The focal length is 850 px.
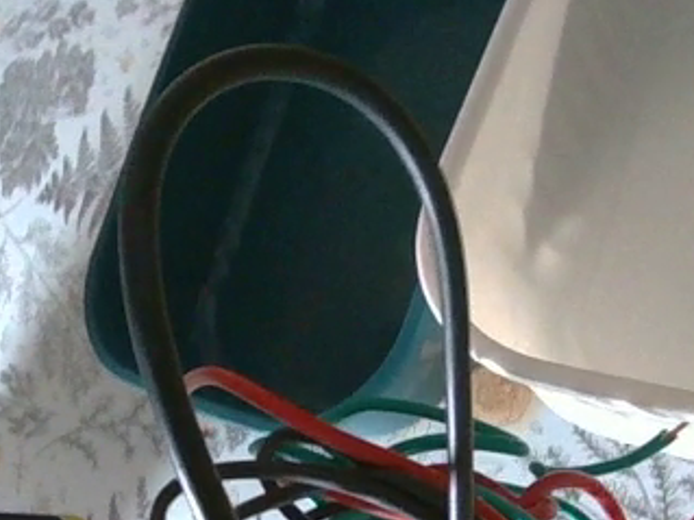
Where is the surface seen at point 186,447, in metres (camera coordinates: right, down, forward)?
(-0.015, 0.018, 0.077)

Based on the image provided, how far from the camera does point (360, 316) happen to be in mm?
351

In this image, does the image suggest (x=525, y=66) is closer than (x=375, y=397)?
No

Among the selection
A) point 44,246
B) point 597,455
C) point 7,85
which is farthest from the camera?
point 7,85

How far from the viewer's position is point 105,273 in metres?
0.35

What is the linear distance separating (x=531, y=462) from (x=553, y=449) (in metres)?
0.01

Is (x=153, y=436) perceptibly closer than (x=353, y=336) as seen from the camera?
No

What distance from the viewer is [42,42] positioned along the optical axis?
1.847ft

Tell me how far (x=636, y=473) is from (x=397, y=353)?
0.09 m

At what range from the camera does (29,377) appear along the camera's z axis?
456 millimetres

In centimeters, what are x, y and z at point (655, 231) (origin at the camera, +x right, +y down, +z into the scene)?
(10.4, -0.9, 30.0)

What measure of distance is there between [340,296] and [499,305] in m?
0.08

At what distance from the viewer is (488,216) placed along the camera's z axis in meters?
0.29

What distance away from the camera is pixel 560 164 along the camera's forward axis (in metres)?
0.32

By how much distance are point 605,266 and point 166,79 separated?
0.654 feet

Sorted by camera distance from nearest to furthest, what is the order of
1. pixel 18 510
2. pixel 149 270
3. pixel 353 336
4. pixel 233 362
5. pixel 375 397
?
pixel 149 270 → pixel 375 397 → pixel 353 336 → pixel 233 362 → pixel 18 510

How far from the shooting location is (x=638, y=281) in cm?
29.7

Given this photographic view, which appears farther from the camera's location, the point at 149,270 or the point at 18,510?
the point at 18,510

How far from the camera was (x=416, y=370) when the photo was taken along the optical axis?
269 millimetres

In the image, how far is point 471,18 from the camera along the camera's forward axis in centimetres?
37.3

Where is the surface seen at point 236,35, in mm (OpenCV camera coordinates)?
(-53, -105, 408)

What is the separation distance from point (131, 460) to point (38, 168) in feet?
0.70

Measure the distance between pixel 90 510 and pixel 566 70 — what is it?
0.949 ft
